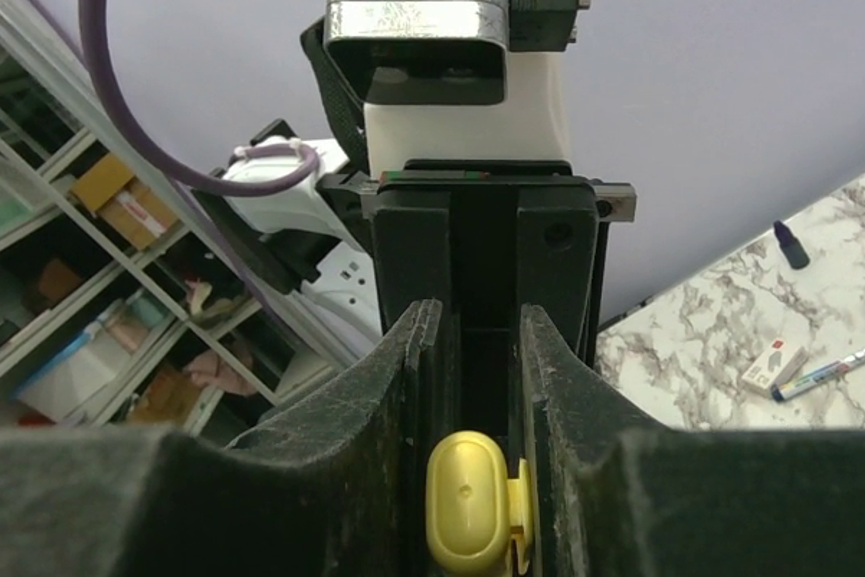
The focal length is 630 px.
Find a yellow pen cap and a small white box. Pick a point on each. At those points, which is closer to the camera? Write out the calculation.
Yellow pen cap: at (468, 507), depth ~ 9.4 cm
Small white box: at (773, 367), depth ~ 57.0 cm
Compare the depths: 9.4 < 57.0
Closer to the camera: yellow pen cap
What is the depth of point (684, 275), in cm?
83.1
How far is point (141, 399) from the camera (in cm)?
223.2
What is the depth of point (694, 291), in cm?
74.4
